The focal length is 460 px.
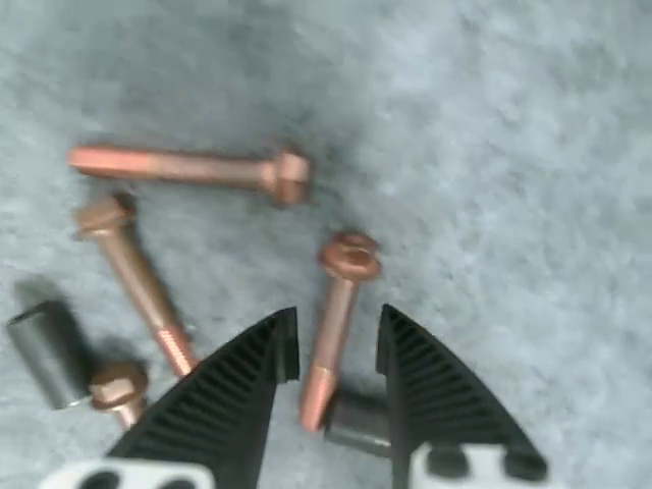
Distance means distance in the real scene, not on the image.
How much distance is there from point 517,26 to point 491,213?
0.054 metres

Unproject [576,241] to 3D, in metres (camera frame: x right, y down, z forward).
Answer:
(0.080, -0.001, 0.147)

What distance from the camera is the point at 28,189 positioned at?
0.499 ft

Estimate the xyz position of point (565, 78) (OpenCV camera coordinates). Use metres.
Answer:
(0.070, -0.048, 0.134)

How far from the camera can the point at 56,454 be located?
0.600ft

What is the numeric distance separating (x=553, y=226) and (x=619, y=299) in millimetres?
35

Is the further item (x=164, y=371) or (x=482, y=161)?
(x=164, y=371)

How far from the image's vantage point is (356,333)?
0.526 ft

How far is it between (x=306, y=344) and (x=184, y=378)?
6.9 centimetres

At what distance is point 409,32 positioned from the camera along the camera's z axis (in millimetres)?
133

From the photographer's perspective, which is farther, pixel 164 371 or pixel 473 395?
pixel 164 371

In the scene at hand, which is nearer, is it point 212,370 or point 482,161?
point 212,370

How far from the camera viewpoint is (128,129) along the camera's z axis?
0.475ft

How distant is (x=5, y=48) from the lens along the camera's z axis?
0.140 m

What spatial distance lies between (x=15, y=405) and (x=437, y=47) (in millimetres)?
198

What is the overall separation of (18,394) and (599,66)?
0.748ft

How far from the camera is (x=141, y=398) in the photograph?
16.3 cm

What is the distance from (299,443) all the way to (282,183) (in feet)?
0.338

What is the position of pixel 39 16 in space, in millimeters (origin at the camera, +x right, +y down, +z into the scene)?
(-86, -68, 137)

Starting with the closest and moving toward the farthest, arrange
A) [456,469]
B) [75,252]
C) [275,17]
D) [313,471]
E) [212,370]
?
[456,469] < [212,370] < [275,17] < [75,252] < [313,471]

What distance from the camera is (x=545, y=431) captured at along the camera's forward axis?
16.9 cm

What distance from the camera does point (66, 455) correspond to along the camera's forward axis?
0.600 feet

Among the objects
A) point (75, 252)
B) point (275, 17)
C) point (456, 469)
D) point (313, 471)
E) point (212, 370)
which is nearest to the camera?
point (456, 469)
